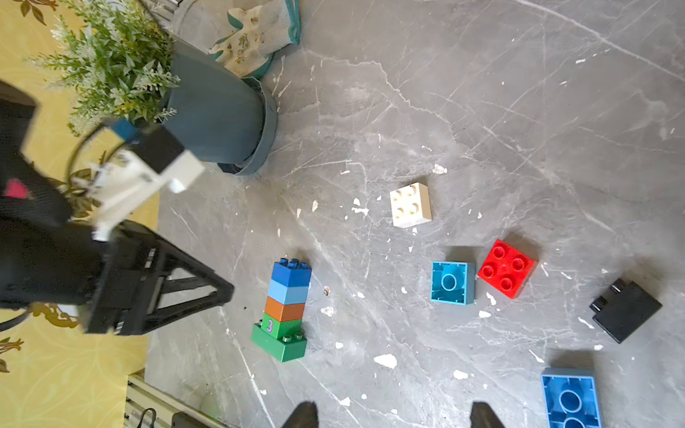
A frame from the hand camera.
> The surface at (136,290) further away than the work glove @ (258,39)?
nope
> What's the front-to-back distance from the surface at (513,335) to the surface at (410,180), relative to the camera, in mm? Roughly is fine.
83 mm
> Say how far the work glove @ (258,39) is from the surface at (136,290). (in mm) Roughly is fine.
378 mm
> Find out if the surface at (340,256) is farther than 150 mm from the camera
yep
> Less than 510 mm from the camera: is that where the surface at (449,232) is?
yep
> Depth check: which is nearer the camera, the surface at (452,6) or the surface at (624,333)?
the surface at (624,333)
